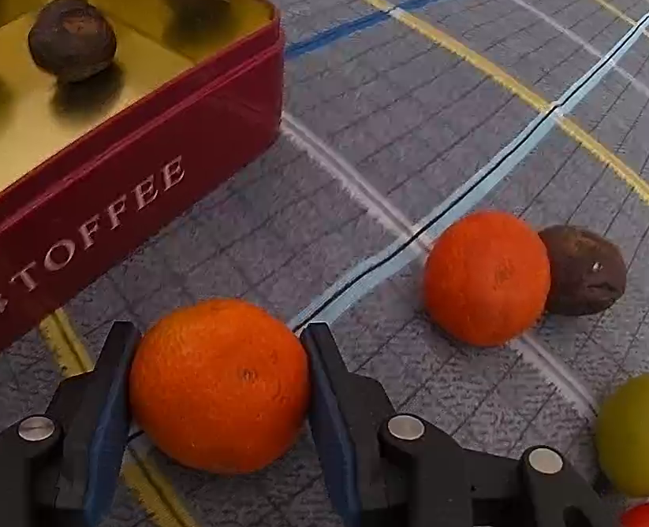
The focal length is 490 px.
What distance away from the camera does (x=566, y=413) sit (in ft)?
0.434

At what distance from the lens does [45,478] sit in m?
0.064

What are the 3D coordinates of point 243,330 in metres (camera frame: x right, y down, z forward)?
(-0.016, 0.014, 0.099)

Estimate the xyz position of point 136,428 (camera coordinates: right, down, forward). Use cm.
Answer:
(-4.6, 4.4, 11.4)

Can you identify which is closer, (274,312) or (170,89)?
(170,89)

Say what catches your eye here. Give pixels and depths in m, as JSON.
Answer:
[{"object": "brown fruit", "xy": [587, 270], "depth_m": 0.132}, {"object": "red TOFFEE tin", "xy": [34, 260], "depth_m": 0.107}]

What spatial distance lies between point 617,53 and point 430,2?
0.455ft

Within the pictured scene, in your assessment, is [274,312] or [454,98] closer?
[274,312]

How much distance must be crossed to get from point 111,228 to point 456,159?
12.8 centimetres

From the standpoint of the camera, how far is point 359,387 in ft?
0.317

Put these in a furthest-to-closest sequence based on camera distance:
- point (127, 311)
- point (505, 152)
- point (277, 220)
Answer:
point (505, 152), point (277, 220), point (127, 311)

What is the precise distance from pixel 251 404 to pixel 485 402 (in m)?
0.074

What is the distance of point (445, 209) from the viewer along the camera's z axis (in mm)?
167

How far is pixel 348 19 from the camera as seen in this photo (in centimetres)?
22.9

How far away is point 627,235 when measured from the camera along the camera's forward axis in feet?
0.571

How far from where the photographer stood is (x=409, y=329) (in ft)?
0.462

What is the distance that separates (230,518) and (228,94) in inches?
4.55

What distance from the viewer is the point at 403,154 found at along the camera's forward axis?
179 millimetres
